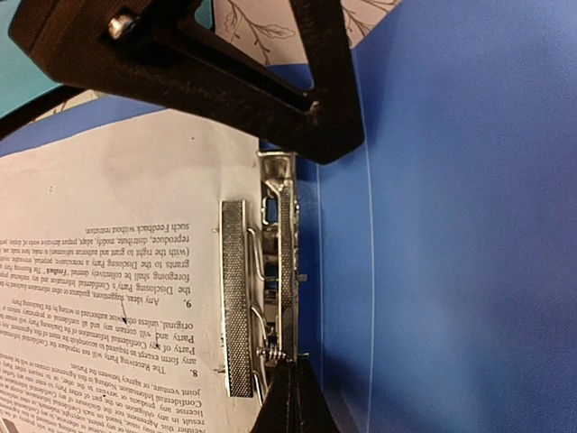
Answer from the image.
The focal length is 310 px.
[request] How far from the camera would you say point <225, 223> is in centimetres?
[reply] 9.2
[request] Give me the depth of point <343, 394>. Use centimetres.
[reply] 8.6
[request] I want to know how far point <185, 316> is from the camera. Use centimetres.
[reply] 9.2
[request] I want to know how far the metal clip at pixel <239, 298> is from the camera. Use centimetres.
[reply] 8.8
[request] i need the depth for point <246, 234>
Use centimetres.
[reply] 9.1
[request] Now find how far the metal clip at pixel <239, 298> is from point <382, 136>. Use centimetres.
[reply] 6.3
[request] Point <230, 184> — depth in centimetres?
[reply] 9.7
